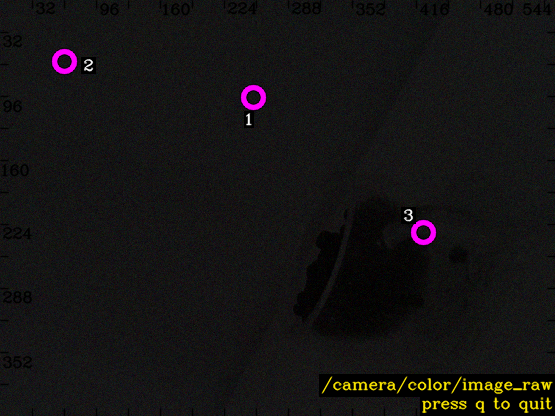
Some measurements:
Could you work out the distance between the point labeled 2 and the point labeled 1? about 6.2in
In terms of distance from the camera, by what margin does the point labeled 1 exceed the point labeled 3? about 10.9in
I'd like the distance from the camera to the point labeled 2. about 18.6in
